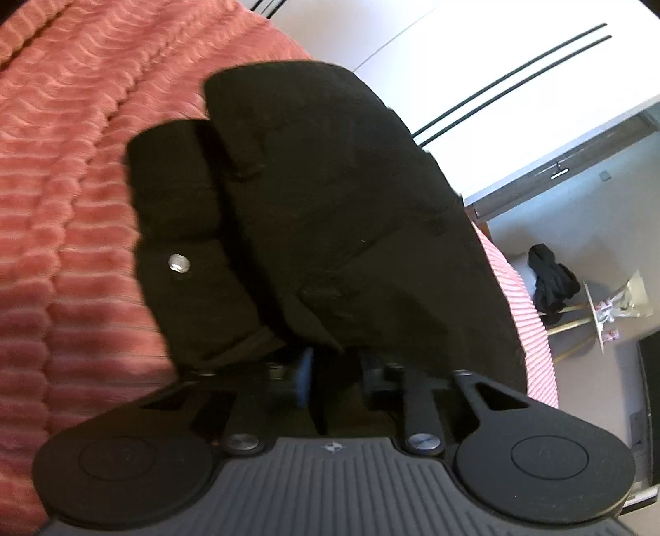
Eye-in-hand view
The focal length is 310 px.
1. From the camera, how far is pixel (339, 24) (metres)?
The depth is 0.828 m.
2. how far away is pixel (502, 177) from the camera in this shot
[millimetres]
Roughly 1293 mm from the viewpoint.
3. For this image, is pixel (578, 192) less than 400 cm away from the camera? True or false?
true
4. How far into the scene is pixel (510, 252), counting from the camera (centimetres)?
Around 224.4 cm.
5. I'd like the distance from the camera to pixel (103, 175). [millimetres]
Its depth is about 122 mm.
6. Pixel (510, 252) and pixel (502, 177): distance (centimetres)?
They're about 117.6 cm apart.
